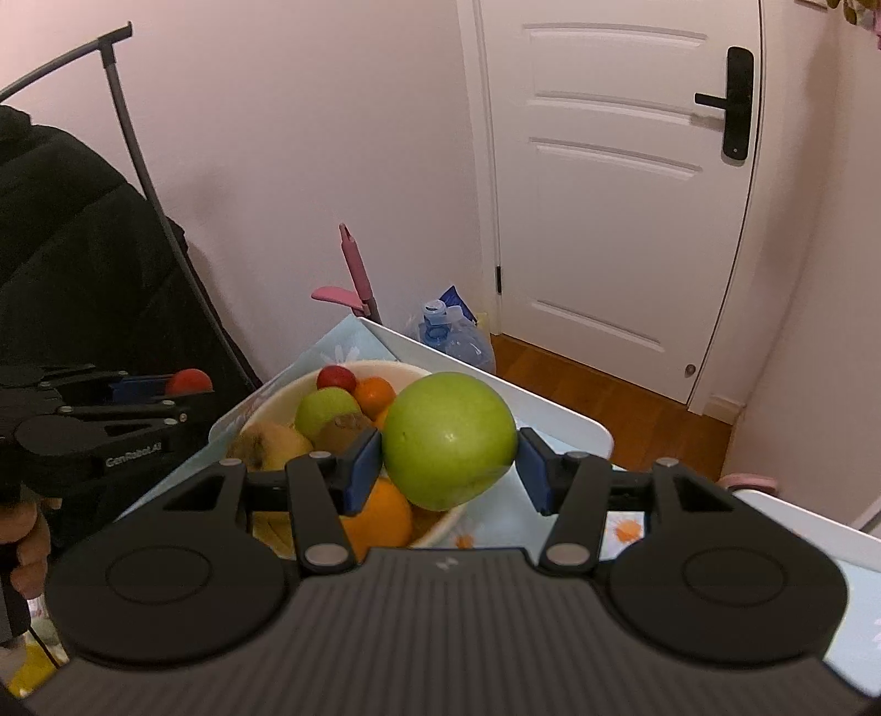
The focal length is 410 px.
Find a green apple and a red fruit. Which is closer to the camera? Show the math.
Green apple: at (451, 431), depth ≈ 12.3 cm
Red fruit: at (335, 376), depth ≈ 34.6 cm
Depths: 12.3 < 34.6
Closer to the camera: green apple
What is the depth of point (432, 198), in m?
1.157
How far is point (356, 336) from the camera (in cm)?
40.5
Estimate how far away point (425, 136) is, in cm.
104.2
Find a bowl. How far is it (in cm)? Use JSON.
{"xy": [279, 408], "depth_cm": 34.9}
